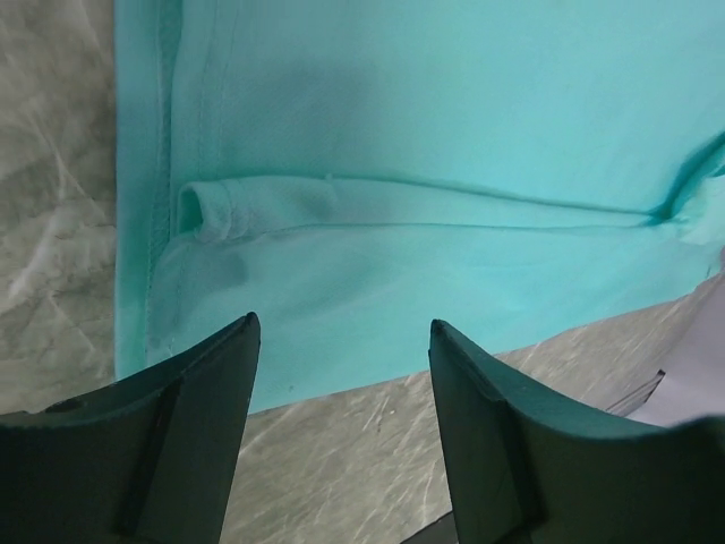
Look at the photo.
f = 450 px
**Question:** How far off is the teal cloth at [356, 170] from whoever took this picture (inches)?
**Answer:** 6.7 in

